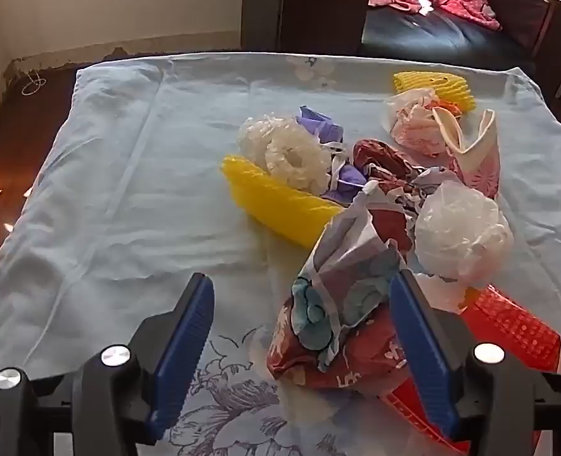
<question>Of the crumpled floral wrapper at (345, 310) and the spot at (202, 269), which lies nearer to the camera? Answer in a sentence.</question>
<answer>Of the crumpled floral wrapper at (345, 310) and the spot at (202, 269), the camera is closer to the crumpled floral wrapper at (345, 310).</answer>
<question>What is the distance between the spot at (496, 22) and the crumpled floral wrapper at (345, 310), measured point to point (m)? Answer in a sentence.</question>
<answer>The spot at (496, 22) and the crumpled floral wrapper at (345, 310) sit about 1.153m from each other.</answer>
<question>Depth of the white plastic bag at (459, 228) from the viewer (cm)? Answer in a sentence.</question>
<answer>The camera is separated from the white plastic bag at (459, 228) by 19.5cm.</answer>
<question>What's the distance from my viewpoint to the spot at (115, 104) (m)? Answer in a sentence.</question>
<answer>The camera sees the spot at (115, 104) at a depth of 0.317m.</answer>
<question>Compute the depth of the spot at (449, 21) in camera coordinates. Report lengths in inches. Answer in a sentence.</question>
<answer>The distance from the camera to the spot at (449, 21) is 35.2in.</answer>
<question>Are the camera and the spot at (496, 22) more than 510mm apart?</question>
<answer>yep</answer>
